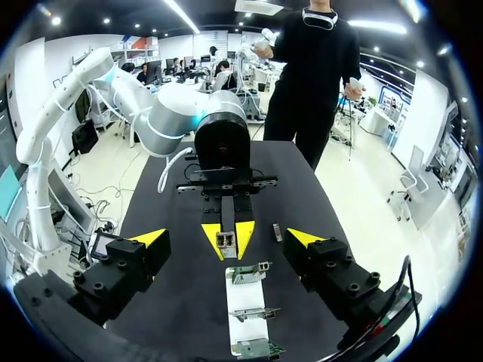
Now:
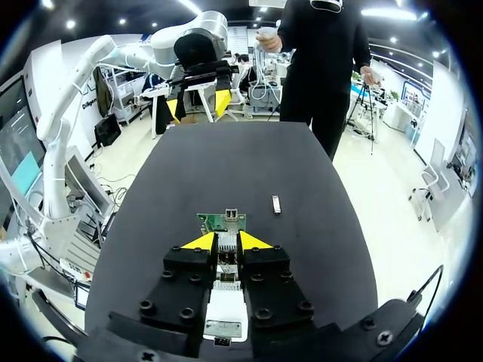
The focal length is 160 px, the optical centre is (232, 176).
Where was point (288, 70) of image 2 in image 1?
[276, 85]
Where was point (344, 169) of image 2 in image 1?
[324, 177]
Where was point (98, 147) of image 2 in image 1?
[75, 154]
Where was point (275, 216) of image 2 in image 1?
[276, 244]
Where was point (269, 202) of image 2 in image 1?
[269, 231]
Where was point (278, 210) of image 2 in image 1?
[279, 239]
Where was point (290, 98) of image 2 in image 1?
[277, 113]
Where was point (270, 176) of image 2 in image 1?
[267, 203]
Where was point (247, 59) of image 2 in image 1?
[227, 66]
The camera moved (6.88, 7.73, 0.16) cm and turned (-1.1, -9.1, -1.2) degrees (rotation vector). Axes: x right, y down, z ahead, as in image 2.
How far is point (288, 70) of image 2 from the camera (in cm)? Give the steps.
In image 1: (276, 85)
Lens distortion: too large to triangulate
Depth ≈ 73.4 cm
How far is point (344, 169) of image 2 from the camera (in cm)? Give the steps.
In image 1: (324, 177)
Lens distortion: too large to triangulate
Depth ≈ 154.1 cm
